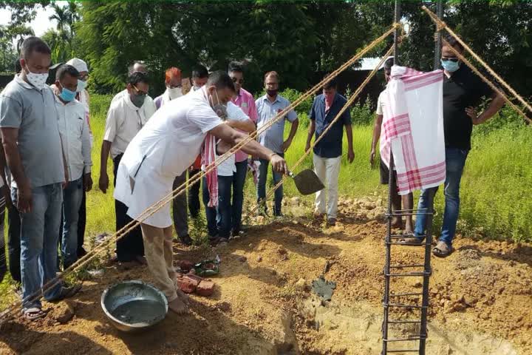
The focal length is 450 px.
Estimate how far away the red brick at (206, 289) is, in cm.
389.3
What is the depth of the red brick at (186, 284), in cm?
390.8
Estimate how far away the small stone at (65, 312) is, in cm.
334.6
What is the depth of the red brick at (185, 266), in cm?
438.7
